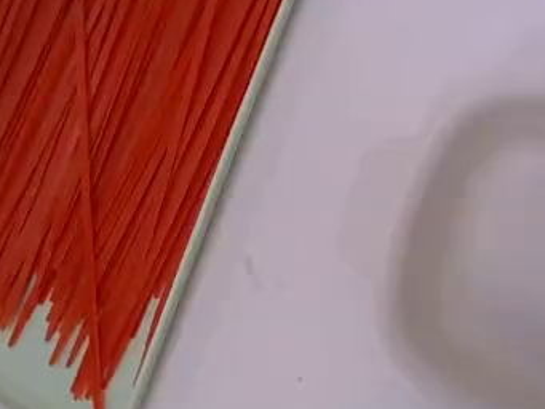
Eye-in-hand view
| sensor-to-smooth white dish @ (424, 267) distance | 27.7 cm |
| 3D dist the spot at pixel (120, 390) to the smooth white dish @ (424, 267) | 18.2 cm |
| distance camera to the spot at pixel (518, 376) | 26.4 cm |
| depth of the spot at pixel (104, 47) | 38.3 cm |
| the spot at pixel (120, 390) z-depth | 34.5 cm |
